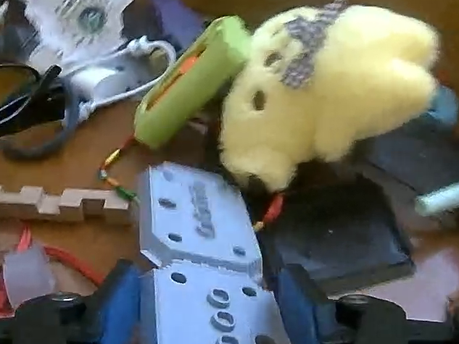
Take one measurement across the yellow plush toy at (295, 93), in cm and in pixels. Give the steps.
Physical size ~ 10.2 cm
Opposite edges: (220, 134), (426, 23)
Apparent size = sqrt((426 - 220)**2 + (134 - 23)**2) = 234 px
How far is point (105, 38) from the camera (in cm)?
30.8
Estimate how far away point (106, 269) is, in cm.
22.4
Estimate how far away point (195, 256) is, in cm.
14.6
